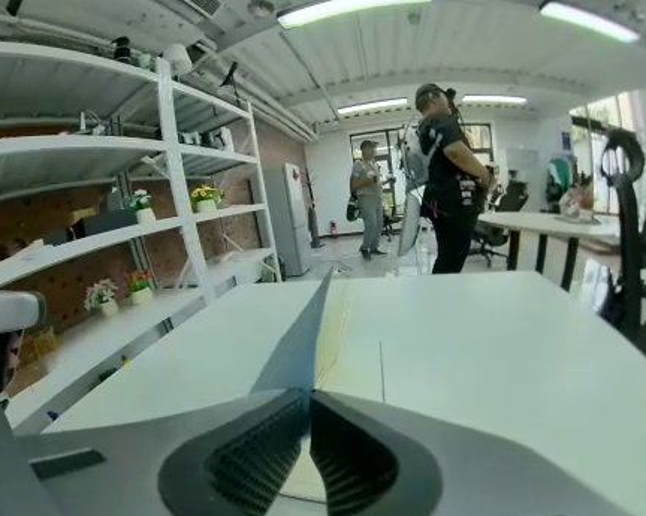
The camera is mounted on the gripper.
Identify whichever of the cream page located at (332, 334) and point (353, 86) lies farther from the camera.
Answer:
point (353, 86)
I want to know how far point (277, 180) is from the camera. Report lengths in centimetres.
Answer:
about 276.8 centimetres
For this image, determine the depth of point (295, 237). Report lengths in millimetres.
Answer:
about 2900 millimetres
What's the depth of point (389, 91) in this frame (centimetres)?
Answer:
about 360.6 centimetres
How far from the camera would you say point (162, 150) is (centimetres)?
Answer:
about 96.4 centimetres
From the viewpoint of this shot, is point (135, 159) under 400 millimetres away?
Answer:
nope
